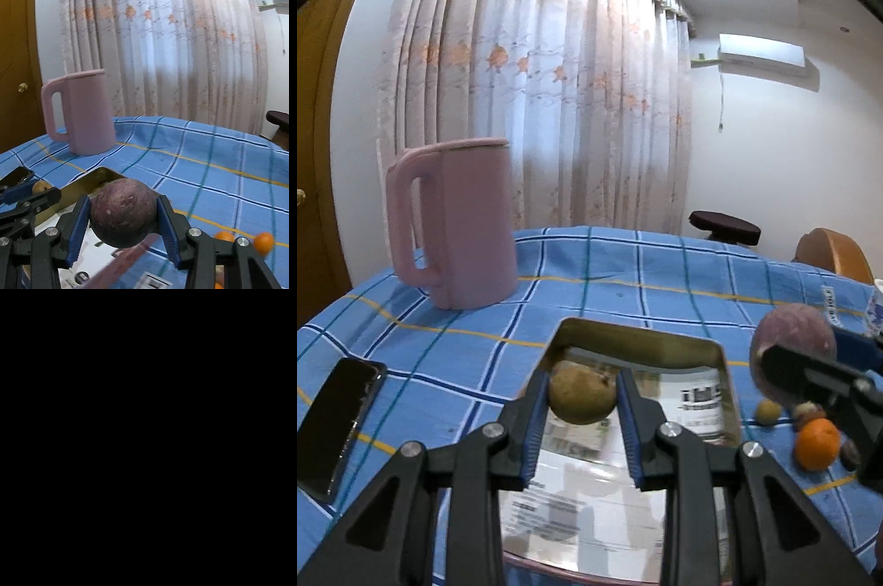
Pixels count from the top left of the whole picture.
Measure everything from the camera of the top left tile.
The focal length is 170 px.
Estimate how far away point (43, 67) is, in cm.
87.5
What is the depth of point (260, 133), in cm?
182.9
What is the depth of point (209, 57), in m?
1.11
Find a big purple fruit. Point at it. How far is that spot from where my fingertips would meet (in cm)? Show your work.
Where the fingertips would meet: pixel (122, 201), depth ≈ 12.9 cm
Big purple fruit: pixel (123, 219), depth ≈ 9.4 cm
Forward = object depth - fingertip depth = 9.4 - 12.9 = -3.5 cm
Right of the fingertips ≈ 0.0 cm
Down from the fingertips ≈ 0.1 cm
Total distance = √(forward² + right² + down²) = √((-3.5)² + 0.0² + 0.1²) = 3.5 cm
